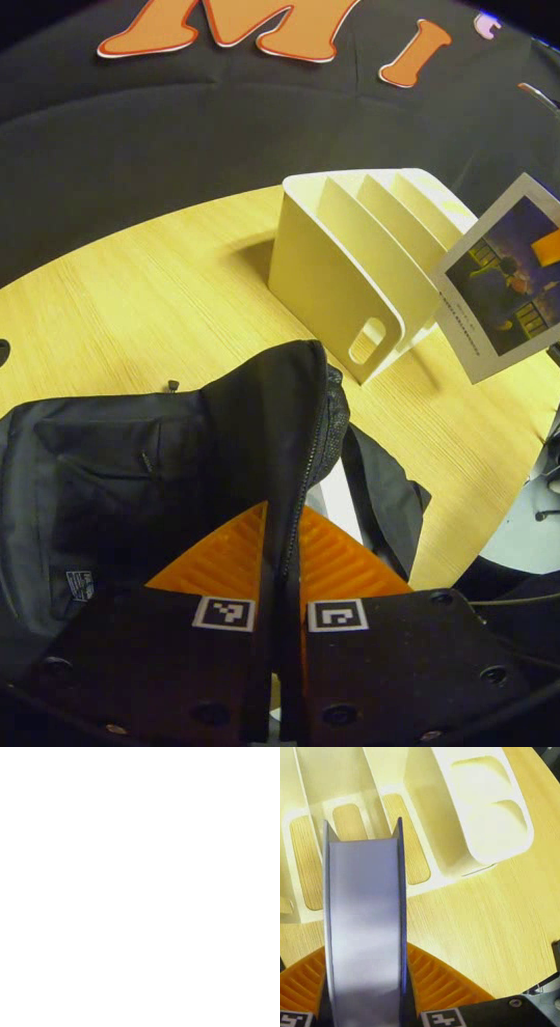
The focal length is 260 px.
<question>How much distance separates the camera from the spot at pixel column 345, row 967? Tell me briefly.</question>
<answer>Depth: 104 millimeters.</answer>
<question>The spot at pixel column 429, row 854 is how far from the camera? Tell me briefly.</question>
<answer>About 422 millimeters from the camera.</answer>
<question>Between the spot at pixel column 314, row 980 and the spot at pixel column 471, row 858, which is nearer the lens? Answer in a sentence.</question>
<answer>The spot at pixel column 314, row 980 is nearer the lens.</answer>
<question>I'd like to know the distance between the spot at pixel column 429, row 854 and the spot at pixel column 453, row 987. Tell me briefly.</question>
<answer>~336 millimeters</answer>
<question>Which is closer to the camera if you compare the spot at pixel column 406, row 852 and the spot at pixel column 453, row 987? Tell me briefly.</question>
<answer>The spot at pixel column 453, row 987, it seems.</answer>
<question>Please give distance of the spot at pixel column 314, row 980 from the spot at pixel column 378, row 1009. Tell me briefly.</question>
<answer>Straight line: 34 millimeters.</answer>
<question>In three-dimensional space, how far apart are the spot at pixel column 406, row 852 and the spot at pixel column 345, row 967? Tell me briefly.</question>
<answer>Approximately 336 millimeters.</answer>
